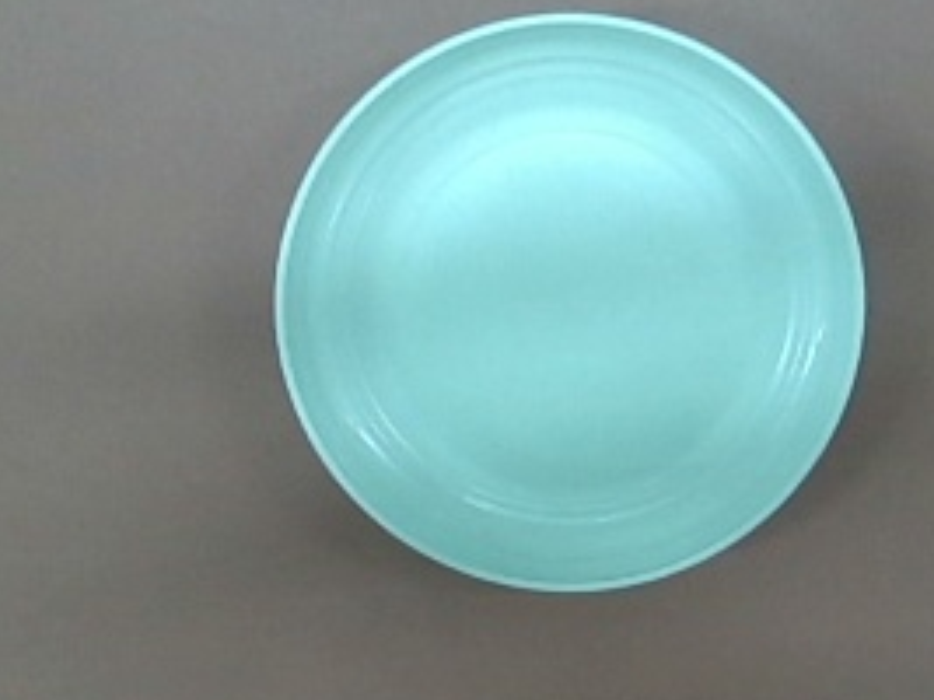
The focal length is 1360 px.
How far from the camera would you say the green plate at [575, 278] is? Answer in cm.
47.2 centimeters
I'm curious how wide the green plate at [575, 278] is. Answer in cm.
19.6 centimeters
